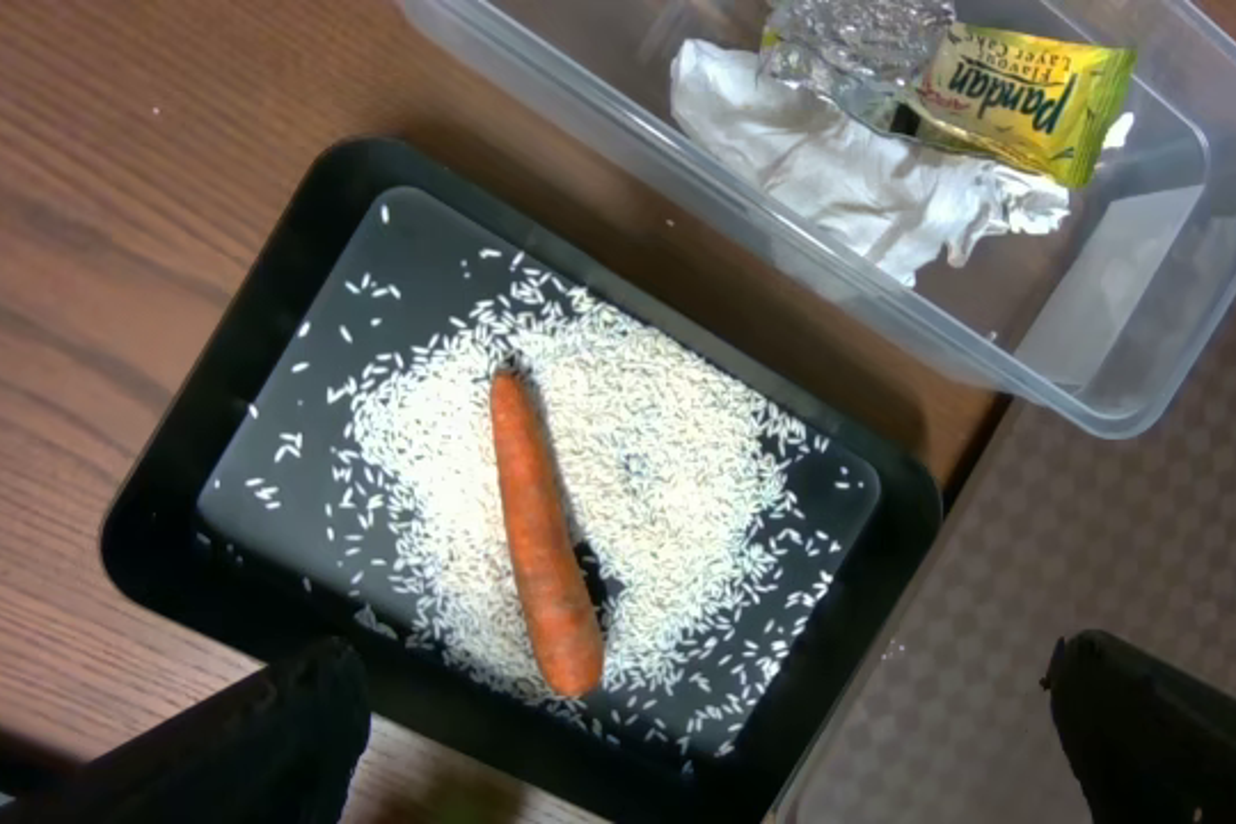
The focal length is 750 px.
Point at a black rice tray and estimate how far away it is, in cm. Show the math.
Location: (264, 516)
Opposite edges: (213, 339), (832, 704)
Apparent size = sqrt((832 - 213)^2 + (704 - 339)^2) = 719 px
True size: about 28.2 cm
Depth = focal length * true size / apparent size = 750 * 28.2 / 719 = 29.4 cm
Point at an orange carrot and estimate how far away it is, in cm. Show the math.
Location: (564, 628)
Opposite edges: (494, 380), (581, 693)
Apparent size = sqrt((581 - 494)^2 + (693 - 380)^2) = 325 px
True size: about 13.0 cm
Depth = focal length * true size / apparent size = 750 * 13.0 / 325 = 30.0 cm
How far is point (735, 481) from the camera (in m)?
0.33
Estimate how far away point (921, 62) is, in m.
0.27
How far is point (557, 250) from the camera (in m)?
0.29
